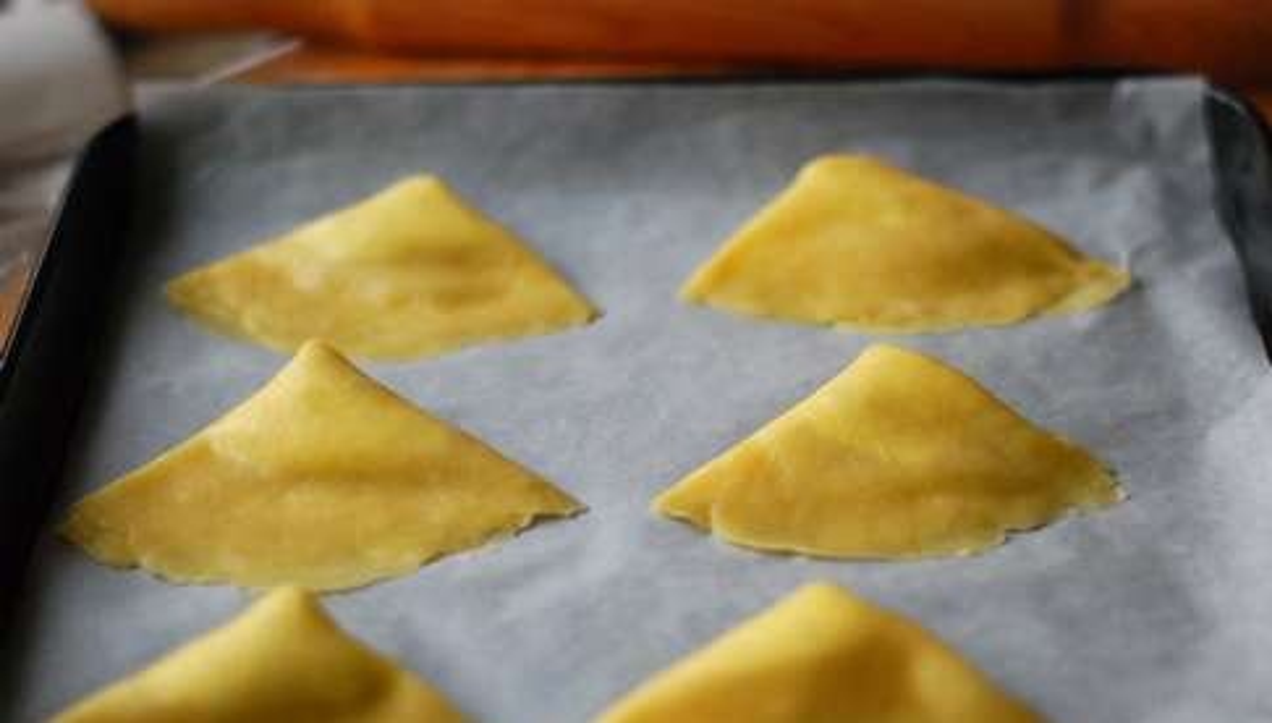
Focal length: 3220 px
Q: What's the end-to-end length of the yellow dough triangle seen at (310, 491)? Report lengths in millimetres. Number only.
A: 120
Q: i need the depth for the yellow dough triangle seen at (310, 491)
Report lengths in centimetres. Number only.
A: 78.5
